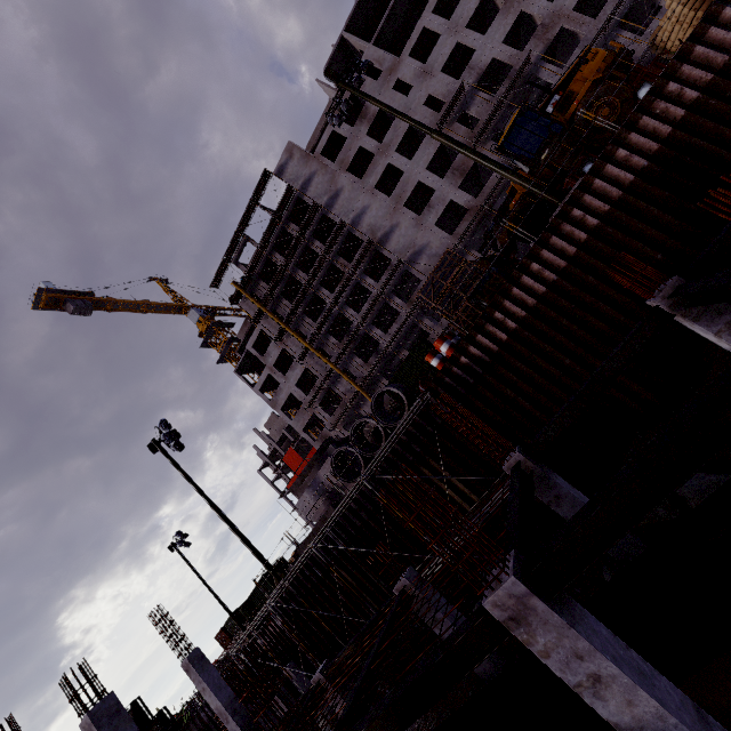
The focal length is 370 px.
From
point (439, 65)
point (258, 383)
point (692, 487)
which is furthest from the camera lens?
point (258, 383)

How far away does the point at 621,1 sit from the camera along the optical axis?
1147 inches

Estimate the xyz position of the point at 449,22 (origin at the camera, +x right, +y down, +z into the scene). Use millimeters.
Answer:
(8003, -32720, 34844)

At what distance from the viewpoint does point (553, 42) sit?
33.4 m

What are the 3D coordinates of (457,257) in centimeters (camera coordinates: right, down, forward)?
(360, -423, 1431)

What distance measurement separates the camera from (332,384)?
142 feet

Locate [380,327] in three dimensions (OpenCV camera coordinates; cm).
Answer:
(194, -481, 4594)

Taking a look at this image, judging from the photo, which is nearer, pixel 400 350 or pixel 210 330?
pixel 400 350

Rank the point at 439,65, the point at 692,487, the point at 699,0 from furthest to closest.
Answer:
the point at 439,65, the point at 699,0, the point at 692,487

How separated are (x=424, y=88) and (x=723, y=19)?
104 ft

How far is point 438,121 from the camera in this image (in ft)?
113

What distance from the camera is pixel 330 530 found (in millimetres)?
16484

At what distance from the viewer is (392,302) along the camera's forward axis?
39438mm

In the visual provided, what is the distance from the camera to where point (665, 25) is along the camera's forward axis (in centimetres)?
1212

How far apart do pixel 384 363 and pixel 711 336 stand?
33.2 m

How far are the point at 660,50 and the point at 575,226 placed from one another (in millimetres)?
7829

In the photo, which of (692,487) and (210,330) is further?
(210,330)

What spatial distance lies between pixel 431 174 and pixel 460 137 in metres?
4.08

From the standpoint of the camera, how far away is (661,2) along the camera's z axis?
29672 millimetres

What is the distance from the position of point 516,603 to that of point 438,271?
12242 mm

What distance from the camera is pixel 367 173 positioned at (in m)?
39.3

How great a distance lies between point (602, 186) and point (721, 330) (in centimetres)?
653

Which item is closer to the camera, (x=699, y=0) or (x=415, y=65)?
(x=699, y=0)
